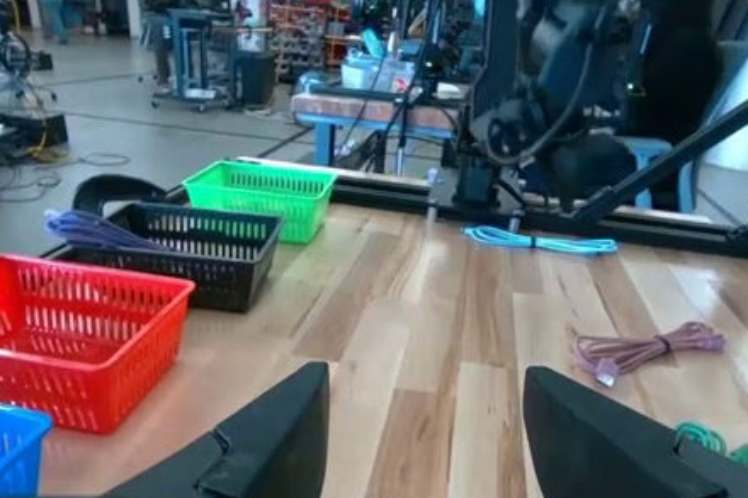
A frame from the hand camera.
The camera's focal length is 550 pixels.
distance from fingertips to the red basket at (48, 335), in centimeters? Approx. 38.5cm.
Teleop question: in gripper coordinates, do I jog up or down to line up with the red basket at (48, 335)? Down.
